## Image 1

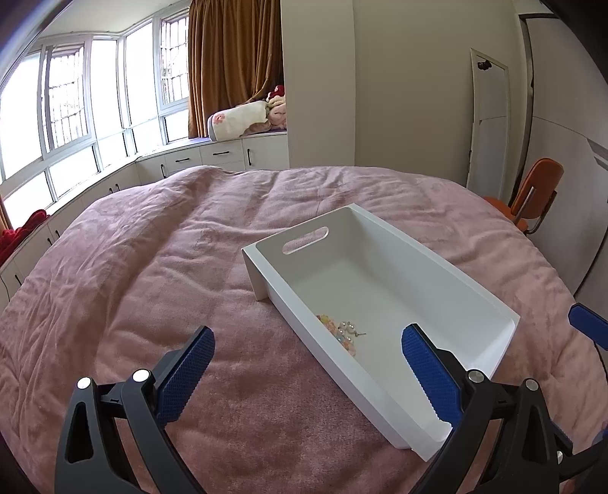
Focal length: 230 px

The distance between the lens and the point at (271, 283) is 23.3 cm.
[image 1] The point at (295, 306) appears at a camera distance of 21.0 cm.
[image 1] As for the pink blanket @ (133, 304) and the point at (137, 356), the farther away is the pink blanket @ (133, 304).
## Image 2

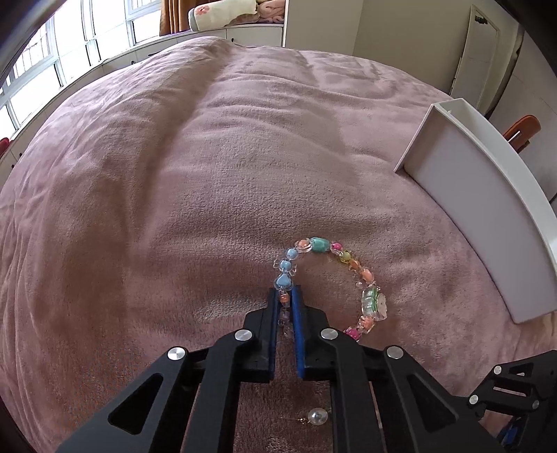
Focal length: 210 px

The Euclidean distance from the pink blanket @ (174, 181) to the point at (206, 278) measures 8.5 cm.
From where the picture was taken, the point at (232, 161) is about 16.1 cm away.
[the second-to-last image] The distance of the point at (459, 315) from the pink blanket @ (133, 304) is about 46.7 cm.
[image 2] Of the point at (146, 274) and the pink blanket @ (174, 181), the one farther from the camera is the pink blanket @ (174, 181).
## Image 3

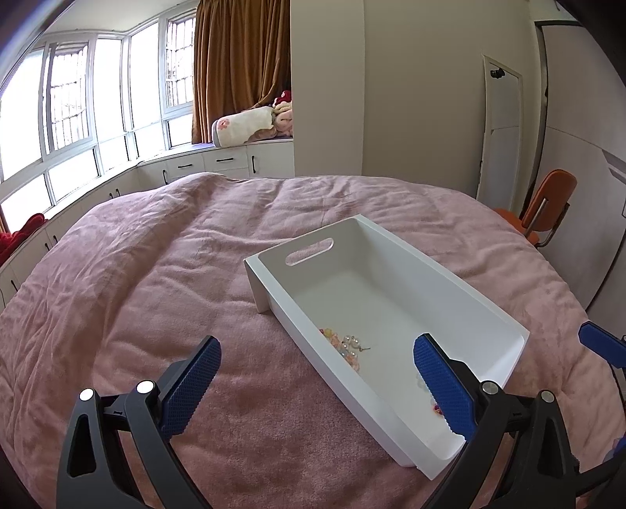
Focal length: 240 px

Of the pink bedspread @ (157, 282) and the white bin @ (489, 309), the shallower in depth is the white bin.
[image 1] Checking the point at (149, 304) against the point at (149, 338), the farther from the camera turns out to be the point at (149, 304).
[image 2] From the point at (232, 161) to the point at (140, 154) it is 9.2 cm.
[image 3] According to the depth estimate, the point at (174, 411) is 5.9 cm from the camera.
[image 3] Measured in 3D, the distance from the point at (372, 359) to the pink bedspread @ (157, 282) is 36.1 cm.
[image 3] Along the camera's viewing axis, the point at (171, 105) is 170.3 cm out.
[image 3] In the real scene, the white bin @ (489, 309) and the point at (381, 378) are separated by 14.8 cm, point to point.
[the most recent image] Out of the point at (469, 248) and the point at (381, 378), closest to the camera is the point at (381, 378).
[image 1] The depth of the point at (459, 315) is 23.4 cm.
